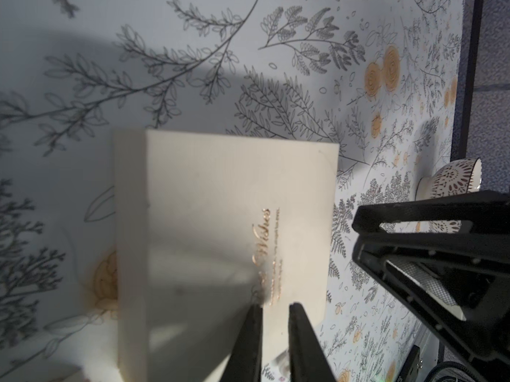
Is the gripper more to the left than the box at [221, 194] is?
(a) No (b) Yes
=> (a) No
